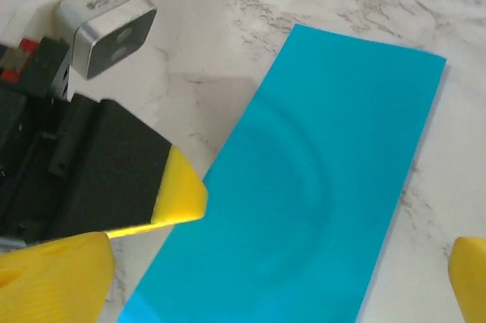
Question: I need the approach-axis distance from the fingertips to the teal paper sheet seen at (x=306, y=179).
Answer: 89 mm

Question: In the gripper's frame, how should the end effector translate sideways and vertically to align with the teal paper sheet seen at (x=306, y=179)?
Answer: 13 mm to the right, 37 mm down

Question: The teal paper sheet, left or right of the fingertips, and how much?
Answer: 13 mm to the right

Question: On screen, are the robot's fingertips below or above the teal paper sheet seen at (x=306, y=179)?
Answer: below

